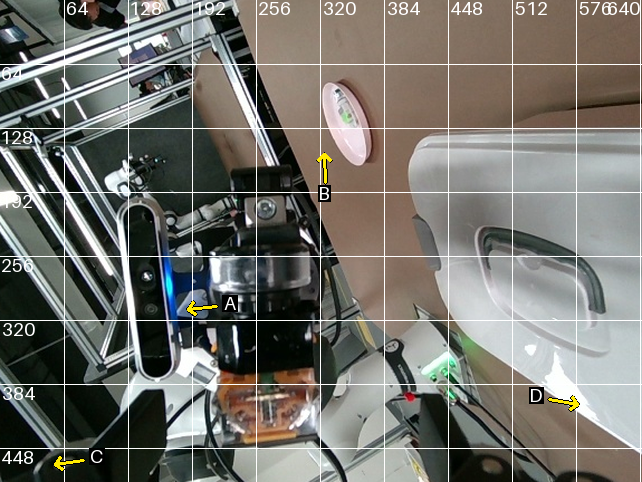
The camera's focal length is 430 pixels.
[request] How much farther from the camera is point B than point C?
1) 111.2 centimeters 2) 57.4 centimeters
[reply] 1)
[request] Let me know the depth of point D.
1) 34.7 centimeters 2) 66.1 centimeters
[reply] 1)
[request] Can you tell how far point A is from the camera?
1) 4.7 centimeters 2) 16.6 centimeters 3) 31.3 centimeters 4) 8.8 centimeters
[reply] 3)
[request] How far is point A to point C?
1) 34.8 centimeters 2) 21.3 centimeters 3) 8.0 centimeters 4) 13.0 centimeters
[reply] 2)
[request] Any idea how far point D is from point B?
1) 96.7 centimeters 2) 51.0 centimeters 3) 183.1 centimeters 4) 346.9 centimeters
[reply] 1)
